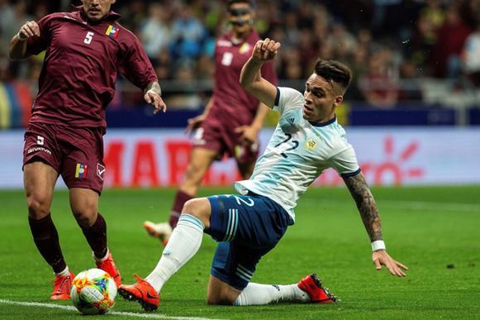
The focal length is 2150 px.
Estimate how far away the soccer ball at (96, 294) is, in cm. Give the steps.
Edges: (93, 268), (93, 314)
Physical span ≈ 30.2 cm
Span in the image = 314 - 268 = 46 px
Distance from the camera = focal length * physical span / span in the image = 2150 * 30.2 / 46 = 1411.5 cm
